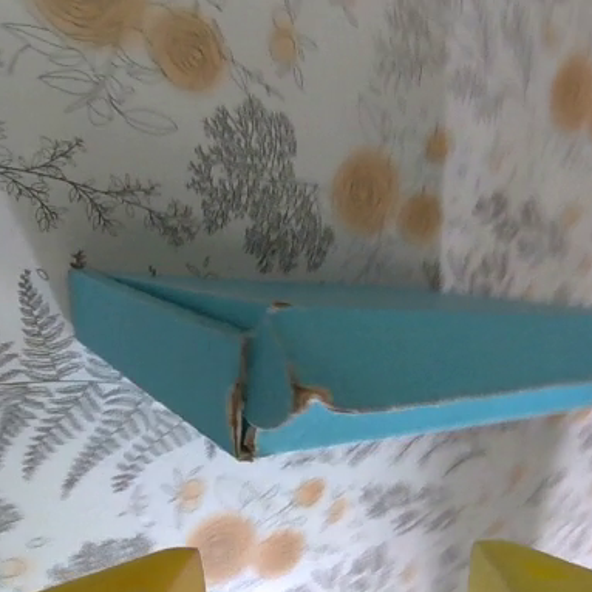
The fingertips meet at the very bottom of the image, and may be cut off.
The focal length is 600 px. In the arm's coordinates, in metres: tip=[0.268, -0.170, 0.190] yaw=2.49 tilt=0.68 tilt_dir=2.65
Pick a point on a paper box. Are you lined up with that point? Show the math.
Paper box: at (275, 367)
Where the gripper would land if lowered straight down: (38, 324)
Gap right in the image ≈ 0.015 m
Gap up in the image ≈ 0.019 m, after correcting for the viewing angle (in raw pixels, the point is below the landing spot)
Image right, in the arm's axes = (cos(yaw), sin(yaw)) = (cos(2.49), sin(2.49)) = (-0.795, 0.606)
Image up, in the arm's axes = (-sin(yaw), cos(yaw)) = (-0.606, -0.795)
Move = gap right * image right + gap up * image up = 0.015 * (-0.795, 0.606) + 0.019 * (-0.606, -0.795) = (-0.023, -0.006) m
Target = tip + move = (0.268, -0.170) + (-0.023, -0.006) = (0.245, -0.176) m
Distance to move = sqrt((-0.023)^2 + (-0.006)^2) = 0.024 m
Lined up (within 0.02 m)? 0.024 >= 0.02, so no
